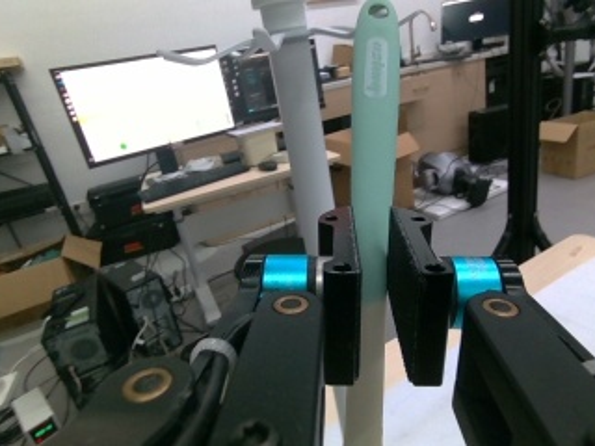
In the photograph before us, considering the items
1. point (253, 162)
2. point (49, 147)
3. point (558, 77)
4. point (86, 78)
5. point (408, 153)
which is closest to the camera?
point (86, 78)

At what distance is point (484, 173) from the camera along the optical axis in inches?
111.92

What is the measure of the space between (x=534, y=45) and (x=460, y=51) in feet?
8.75

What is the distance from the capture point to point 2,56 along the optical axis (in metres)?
2.35

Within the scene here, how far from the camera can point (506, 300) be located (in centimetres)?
6.8

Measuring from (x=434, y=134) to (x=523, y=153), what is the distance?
186.4 centimetres

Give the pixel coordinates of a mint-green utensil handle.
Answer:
[372, 112]

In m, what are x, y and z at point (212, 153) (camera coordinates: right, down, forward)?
(-0.487, -0.407, 2.408)

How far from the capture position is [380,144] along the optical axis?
0.343 feet

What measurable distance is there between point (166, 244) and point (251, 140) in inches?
53.75

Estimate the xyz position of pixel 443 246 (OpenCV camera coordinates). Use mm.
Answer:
(801, 127, 2150)

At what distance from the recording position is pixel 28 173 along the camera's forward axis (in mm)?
2601

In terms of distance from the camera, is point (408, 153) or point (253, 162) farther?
point (408, 153)

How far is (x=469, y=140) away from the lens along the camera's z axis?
3334 mm

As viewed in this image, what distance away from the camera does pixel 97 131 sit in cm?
160.7

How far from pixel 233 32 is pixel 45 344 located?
7.349 ft

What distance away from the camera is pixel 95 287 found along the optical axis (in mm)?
1594

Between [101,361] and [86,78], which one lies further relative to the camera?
[86,78]
